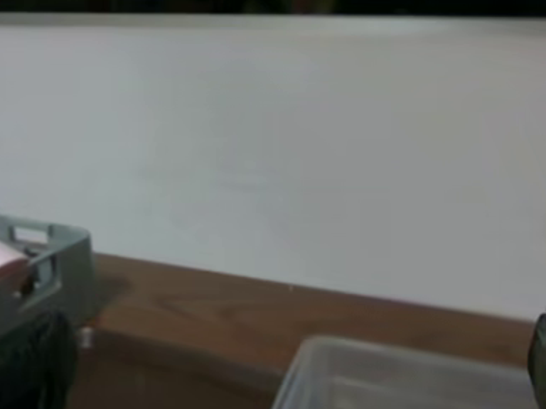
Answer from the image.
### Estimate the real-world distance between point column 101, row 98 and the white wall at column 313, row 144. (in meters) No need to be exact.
Just about 0.33m.

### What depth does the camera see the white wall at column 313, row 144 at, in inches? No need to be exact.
24in or so.

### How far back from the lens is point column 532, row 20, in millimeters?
Around 498mm.

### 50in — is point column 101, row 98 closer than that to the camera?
yes

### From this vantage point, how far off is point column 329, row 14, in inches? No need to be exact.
It's 22in away.

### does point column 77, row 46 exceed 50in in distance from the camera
no

